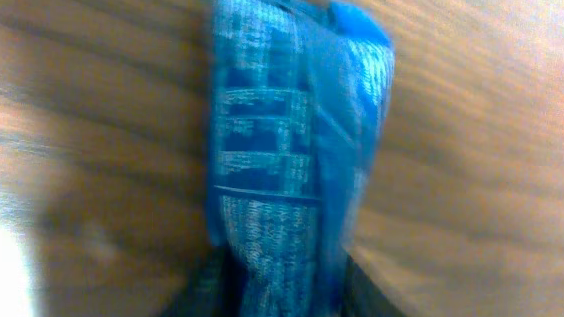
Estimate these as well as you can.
Prompt: Could you check which is nearer to the camera, the spot at <506, 42> or the spot at <11, 56>?
A) the spot at <506, 42>
B) the spot at <11, 56>
Response: B

Prompt: How far into the scene is the spot at <229, 288>, counting from the camera?
A) 0.08 metres
B) 0.15 metres
Response: A

Prompt: How far apart, point to point, are the spot at <533, 190> and the spot at <506, 42>?
A) 0.26 metres
B) 0.14 metres
C) 0.08 metres
Response: C

Prompt: Need to know the nearer one: the spot at <533, 190> or the spot at <435, 258>.
A) the spot at <533, 190>
B) the spot at <435, 258>
Response: B

Prompt: For my depth test, please say which of the spot at <133, 2> and the spot at <527, 268> is the farther object.
A) the spot at <527, 268>
B) the spot at <133, 2>
Response: A

Prompt: Report the point-to-point distance between the spot at <133, 2> and the spot at <229, 288>.
A) 0.03 metres
B) 0.08 metres
C) 0.14 metres
D) 0.05 metres
Response: B

Prompt: dist the spot at <11, 56> to the spot at <435, 258>?
A) 0.35 metres
B) 0.16 metres
C) 0.04 metres
D) 0.08 metres
Response: B

